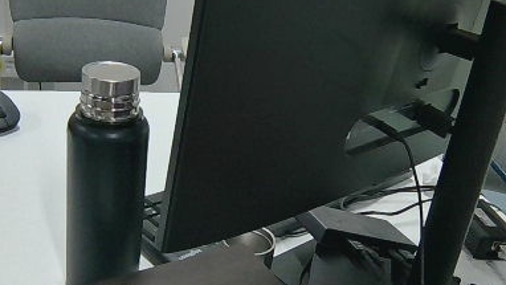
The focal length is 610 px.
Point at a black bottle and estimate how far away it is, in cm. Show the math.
Location: (107, 126)
Edges: (68, 174), (145, 175)
Size in pixels = sqrt((145 - 68)^2 + (175 - 174)^2) = 77 px
Real size ≈ 6.6 cm
Depth = focal length * real size / size in pixels = 610 * 6.6 / 77 = 52.3 cm
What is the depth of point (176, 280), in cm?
53.8
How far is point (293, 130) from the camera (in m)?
0.476
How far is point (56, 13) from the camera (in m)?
1.707
